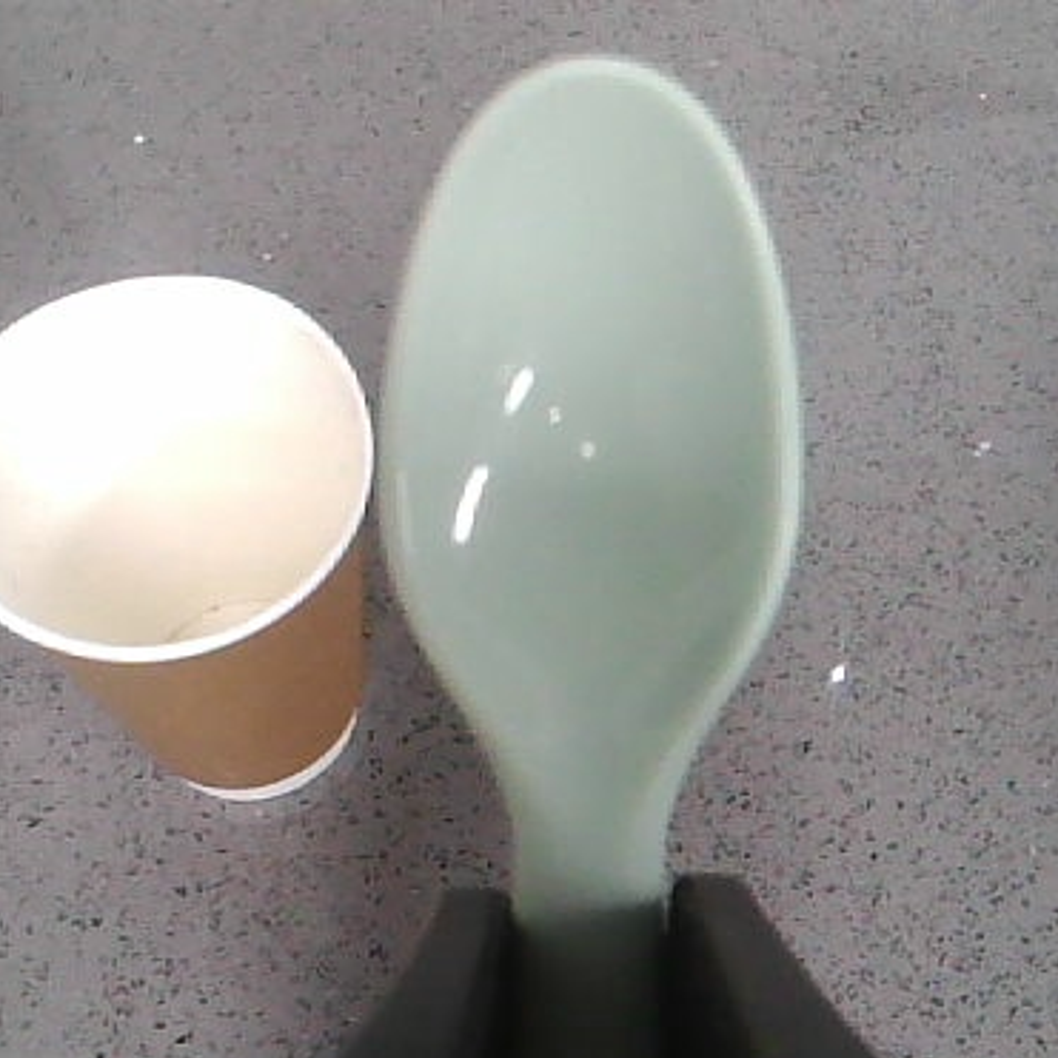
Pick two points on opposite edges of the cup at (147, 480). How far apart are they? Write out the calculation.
Real size ~ 10.1 cm
Edges: (137, 739), (155, 277)
Size in pixels = sqrt((155 - 137)**2 + (739 - 277)**2) = 462 px
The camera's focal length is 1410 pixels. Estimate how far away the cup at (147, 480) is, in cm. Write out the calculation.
Depth = focal length * real size / size in pixels = 1410 * 10.1 / 462 = 30.8 cm
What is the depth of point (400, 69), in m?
0.501
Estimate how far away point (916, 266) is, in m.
0.476
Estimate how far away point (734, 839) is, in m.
0.381
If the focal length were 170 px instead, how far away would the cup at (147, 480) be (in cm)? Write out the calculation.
Depth = focal length * real size / size in pixels = 170 * 10.1 / 462 = 3.7 cm
